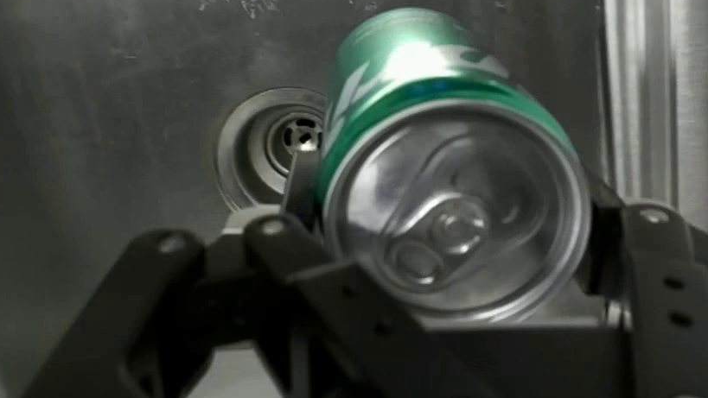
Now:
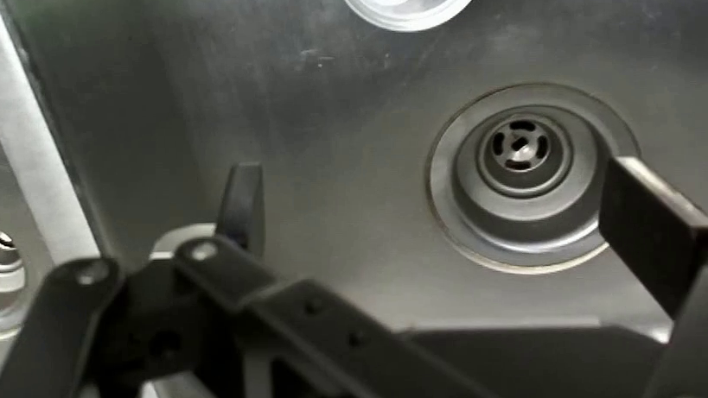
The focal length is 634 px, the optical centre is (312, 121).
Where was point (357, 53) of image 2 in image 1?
[154, 55]
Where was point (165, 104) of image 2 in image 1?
[2, 87]
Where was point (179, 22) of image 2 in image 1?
[16, 22]
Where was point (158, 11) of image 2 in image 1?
out of view
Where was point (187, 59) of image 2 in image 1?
[23, 52]
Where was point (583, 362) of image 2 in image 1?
on the gripper
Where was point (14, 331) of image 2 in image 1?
out of view
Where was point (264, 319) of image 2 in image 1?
on the gripper
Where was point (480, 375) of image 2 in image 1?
on the gripper
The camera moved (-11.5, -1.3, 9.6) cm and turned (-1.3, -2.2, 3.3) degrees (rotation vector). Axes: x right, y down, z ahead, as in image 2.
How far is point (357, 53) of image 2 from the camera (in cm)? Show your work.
Match in image 1: (154, 55)
Lens distortion: small
With the camera's turn undone = (154, 55) rotated by (1.3, 2.2, -3.3) degrees = (175, 50)
Disparity in x = 175 - 357 = -182 px
Pixels from centre = 175 - 312 = -137 px
Depth = (focal length * move right - pixels from centre * move ahead) / disparity = (634 * (-11.5) - (-137) * 9.6) / (-182) = (-7291 - (-1315.2)) / (-182) = -5975.8 / (-182) = 32.8 cm
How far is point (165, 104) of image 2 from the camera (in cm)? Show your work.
Match in image 1: (2, 87)
Lens distortion: small
With the camera's turn undone = (2, 87) rotated by (1.3, 2.2, -3.3) degrees = (29, 90)
Disparity in x = 29 - 165 = -136 px
Pixels from centre = 29 - 312 = -283 px
Depth = (focal length * move right - pixels from centre * move ahead) / disparity = (634 * (-11.5) - (-283) * 9.6) / (-136) = (-7291 - (-2716.8)) / (-136) = -4574.2 / (-136) = 33.6 cm
